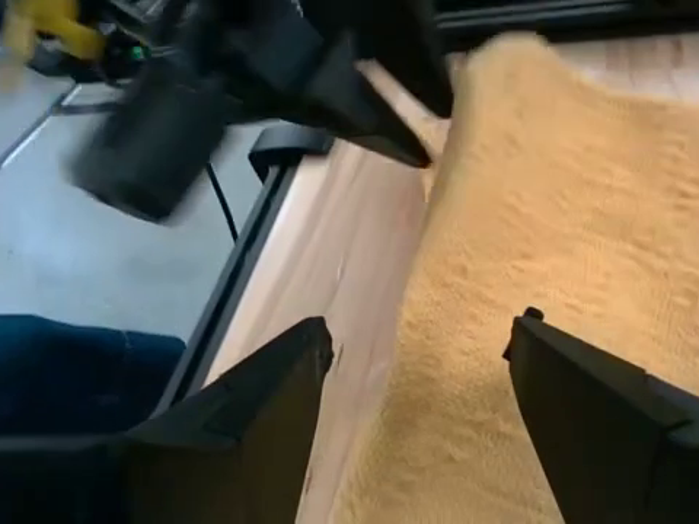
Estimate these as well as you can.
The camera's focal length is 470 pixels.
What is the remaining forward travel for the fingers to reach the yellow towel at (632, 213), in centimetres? about 7.7 cm
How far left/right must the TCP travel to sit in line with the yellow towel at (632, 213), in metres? right 0.088 m
